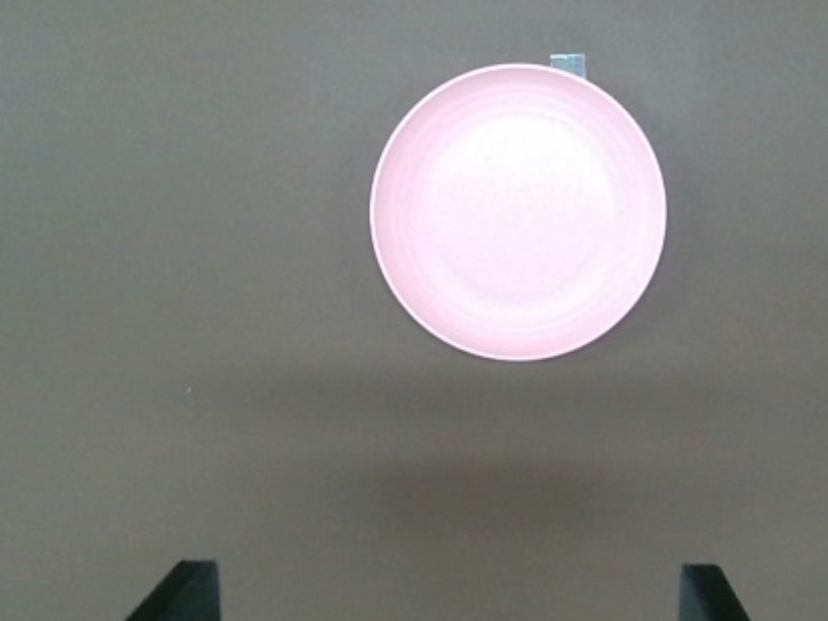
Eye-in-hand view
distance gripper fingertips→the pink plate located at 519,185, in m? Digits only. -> 0.395
